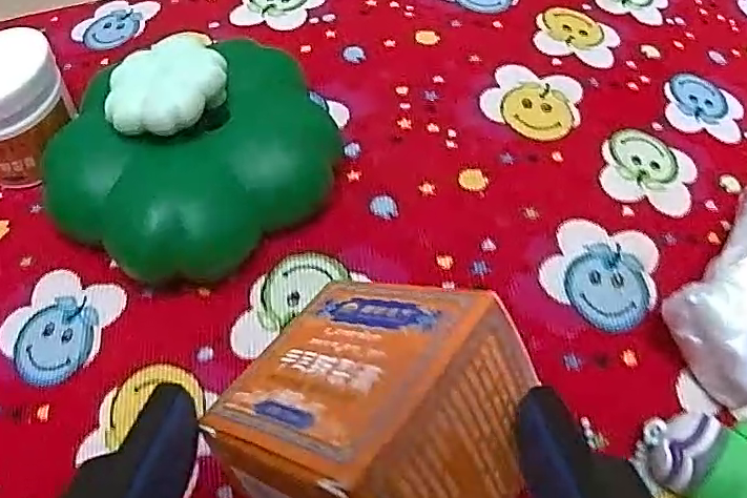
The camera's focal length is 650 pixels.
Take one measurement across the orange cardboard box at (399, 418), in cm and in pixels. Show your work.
True size: about 5.6 cm
Edge pixels: (278, 337), (513, 496)
Apparent size = sqrt((513 - 278)^2 + (496 - 337)^2) = 284 px
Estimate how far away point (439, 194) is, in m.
0.199
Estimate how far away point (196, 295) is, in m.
0.179
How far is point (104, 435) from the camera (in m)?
0.152
